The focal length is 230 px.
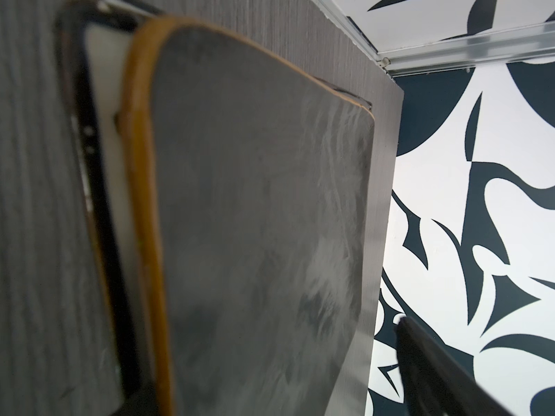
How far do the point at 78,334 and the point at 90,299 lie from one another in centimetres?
1.2

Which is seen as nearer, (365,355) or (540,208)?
(540,208)

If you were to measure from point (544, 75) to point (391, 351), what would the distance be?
538mm

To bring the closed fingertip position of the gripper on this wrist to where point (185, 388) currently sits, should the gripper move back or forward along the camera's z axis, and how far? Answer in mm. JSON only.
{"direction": "back", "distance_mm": 23}

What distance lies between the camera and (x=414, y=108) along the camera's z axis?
39.4cm

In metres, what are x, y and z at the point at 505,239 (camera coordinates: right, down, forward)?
(0.375, 0.049, 0.337)

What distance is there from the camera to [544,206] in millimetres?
300

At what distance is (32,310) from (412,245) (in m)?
0.49

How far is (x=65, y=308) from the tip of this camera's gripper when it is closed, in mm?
90

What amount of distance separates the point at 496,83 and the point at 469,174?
137 mm

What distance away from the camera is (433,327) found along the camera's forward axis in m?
0.43

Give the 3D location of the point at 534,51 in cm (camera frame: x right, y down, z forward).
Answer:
(36.0, -20.6, 27.2)

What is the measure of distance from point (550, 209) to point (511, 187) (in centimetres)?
5.5

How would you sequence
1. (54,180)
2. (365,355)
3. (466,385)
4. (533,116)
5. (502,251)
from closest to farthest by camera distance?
(466,385) < (54,180) < (533,116) < (502,251) < (365,355)

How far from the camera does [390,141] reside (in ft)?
1.17

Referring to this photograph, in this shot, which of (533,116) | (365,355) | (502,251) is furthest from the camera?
(365,355)

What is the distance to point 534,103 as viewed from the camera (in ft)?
0.95

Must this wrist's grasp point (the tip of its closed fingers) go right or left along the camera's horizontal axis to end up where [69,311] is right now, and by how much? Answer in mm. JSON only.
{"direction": "left", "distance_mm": 89}

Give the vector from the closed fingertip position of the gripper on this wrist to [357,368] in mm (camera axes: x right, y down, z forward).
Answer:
(134, 223, 319)

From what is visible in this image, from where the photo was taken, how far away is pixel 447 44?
324mm

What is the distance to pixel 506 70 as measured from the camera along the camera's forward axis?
30.5 centimetres

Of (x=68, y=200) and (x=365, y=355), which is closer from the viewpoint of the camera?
(x=68, y=200)

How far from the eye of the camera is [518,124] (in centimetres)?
30.6

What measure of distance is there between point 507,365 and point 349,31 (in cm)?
57.9

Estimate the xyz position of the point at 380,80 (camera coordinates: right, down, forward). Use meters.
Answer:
(0.137, -0.159, 0.289)

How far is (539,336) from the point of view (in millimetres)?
329

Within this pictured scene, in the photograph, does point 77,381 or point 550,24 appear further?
point 550,24
